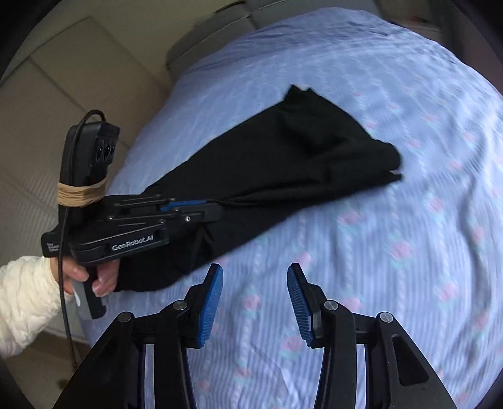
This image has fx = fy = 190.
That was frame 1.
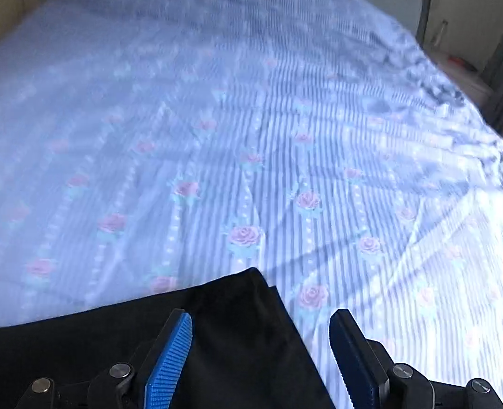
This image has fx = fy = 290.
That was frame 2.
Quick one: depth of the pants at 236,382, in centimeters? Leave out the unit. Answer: 14.3
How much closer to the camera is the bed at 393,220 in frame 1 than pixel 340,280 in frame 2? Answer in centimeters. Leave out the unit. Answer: 5.0
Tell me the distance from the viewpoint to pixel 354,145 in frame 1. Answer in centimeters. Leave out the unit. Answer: 17.5
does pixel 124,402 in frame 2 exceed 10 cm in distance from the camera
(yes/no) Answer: no
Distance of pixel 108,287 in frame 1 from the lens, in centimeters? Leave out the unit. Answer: 13.7
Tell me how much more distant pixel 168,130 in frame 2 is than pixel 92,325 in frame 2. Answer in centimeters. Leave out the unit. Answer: 13.0
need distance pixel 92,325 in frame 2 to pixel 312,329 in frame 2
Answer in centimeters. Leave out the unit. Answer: 14.6
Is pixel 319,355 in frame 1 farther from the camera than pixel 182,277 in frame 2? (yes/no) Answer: no
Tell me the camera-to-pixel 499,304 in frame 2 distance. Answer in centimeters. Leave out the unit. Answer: 19.9
